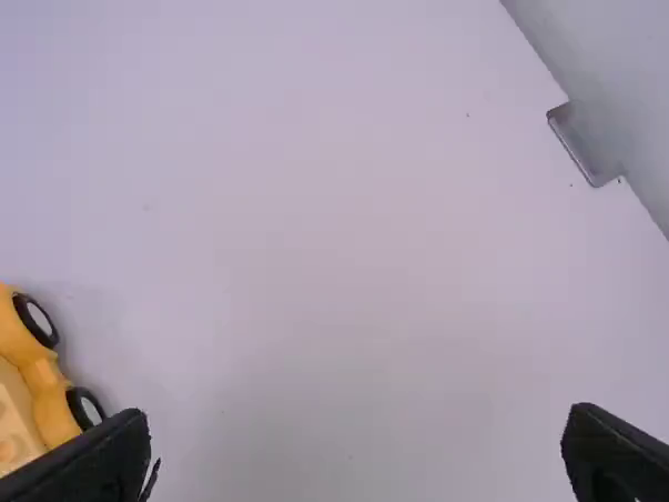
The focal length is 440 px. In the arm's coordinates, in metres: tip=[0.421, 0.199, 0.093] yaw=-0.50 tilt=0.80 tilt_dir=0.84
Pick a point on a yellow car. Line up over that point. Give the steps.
Yellow car: at (46, 411)
Spot straight below the gripper: (299, 422)
Error right in the image ~ -0.101 m
Error up in the image ~ 0.005 m
Image right, in the arm's axes = (cos(yaw), sin(yaw)) = (cos(-0.50), sin(-0.50)) = (0.878, -0.479)
Image up, in the arm's axes = (-sin(yaw), cos(yaw)) = (0.479, 0.878)
Move = error right * image right + error up * image up = -0.101 * (0.878, -0.479) + 0.005 * (0.479, 0.878) = (-0.086, 0.053) m
Target = tip + move = (0.421, 0.199) + (-0.086, 0.053) = (0.335, 0.252) m
Length of the move = sqrt((-0.086)**2 + 0.053**2) = 0.101 m
Lined up already (within 0.02 m)? 0.101 >= 0.02, so no
